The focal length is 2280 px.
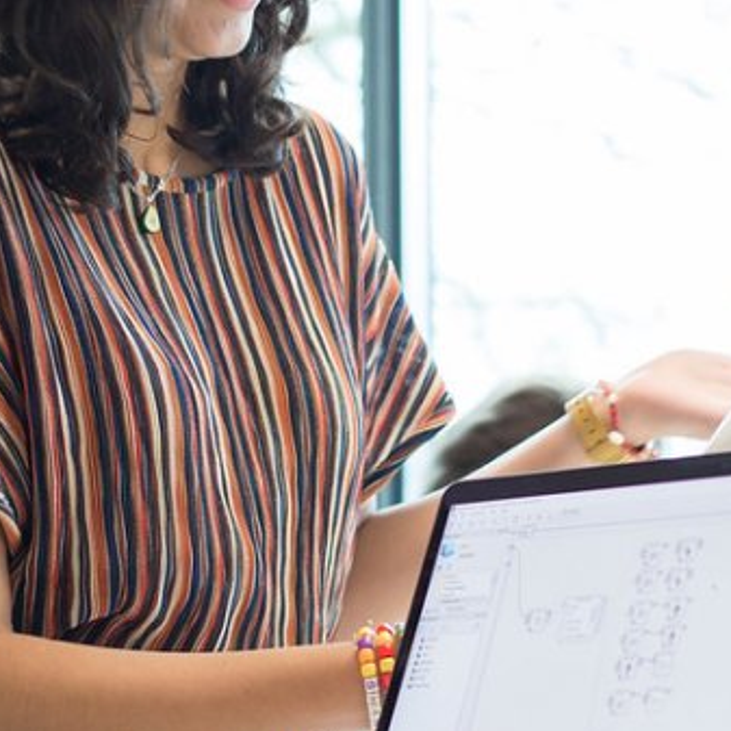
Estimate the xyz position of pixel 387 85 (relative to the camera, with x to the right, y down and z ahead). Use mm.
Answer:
(31, -400, 3273)

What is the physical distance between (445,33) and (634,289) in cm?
47

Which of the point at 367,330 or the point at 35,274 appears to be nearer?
the point at 35,274

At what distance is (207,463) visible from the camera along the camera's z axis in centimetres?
136

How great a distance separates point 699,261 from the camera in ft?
10.1

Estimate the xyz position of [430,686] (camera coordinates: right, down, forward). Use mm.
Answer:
(31, 155, 1104)

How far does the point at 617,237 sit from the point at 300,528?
1.77m

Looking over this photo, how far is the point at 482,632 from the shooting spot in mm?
1099

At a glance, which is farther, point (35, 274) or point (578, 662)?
point (35, 274)

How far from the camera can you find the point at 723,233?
3083mm

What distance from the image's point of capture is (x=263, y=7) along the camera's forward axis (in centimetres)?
161

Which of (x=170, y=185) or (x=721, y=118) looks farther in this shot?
(x=721, y=118)

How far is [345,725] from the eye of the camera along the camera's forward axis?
1251 mm

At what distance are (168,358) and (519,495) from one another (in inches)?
12.4

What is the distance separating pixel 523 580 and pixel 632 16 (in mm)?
2178

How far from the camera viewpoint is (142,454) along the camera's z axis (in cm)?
133

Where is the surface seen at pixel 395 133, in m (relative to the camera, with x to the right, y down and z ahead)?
(0.04, -0.33, 3.26)

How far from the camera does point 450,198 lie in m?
3.23

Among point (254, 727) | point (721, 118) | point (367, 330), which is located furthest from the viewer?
point (721, 118)

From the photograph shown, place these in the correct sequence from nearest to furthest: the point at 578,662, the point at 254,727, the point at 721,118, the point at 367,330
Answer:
the point at 578,662 < the point at 254,727 < the point at 367,330 < the point at 721,118

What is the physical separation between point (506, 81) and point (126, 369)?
196 cm

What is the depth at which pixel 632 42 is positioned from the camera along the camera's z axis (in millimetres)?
3171

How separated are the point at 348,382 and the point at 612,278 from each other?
5.50ft
